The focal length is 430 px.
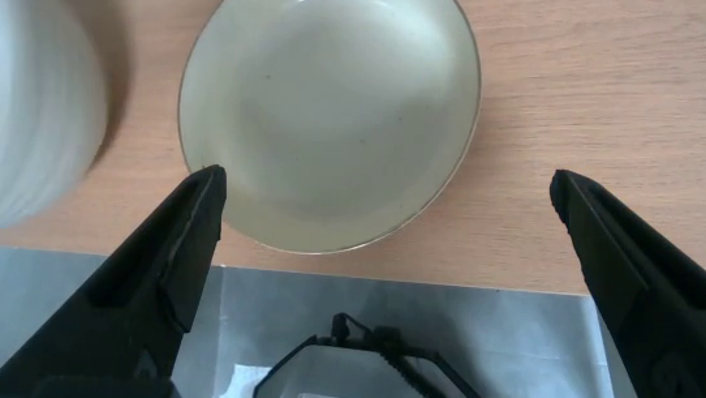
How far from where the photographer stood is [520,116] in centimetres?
20.3

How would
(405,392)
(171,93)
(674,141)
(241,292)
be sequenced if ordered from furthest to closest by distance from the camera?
(241,292) > (405,392) > (171,93) > (674,141)

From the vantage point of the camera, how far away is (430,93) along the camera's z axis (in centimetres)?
21.5

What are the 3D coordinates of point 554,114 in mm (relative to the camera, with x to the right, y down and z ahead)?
(96, -40, 199)

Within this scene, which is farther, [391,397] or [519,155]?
[391,397]

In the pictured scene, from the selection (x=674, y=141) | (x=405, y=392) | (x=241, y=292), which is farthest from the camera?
(x=241, y=292)

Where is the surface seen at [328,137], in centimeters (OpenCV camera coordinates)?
(-1.3, -3.3, 22.6)

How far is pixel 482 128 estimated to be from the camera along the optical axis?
206mm

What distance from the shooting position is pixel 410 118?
0.216 m

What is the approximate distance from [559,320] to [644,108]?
78.2 centimetres

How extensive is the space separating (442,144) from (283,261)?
0.327 ft

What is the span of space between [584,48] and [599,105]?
0.029 metres

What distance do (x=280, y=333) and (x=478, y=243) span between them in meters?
0.910

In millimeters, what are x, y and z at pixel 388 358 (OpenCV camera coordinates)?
(62, 274, 738)

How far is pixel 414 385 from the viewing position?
718 mm

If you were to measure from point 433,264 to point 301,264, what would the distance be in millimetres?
66

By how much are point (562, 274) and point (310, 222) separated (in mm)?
120

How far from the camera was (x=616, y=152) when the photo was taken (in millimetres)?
189

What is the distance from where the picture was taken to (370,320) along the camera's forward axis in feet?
3.164

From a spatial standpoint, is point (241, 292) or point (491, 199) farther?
point (241, 292)

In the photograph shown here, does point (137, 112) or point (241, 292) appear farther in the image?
point (241, 292)

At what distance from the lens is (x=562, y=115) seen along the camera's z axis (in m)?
0.198

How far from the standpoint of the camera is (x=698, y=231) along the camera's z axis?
6.93 inches
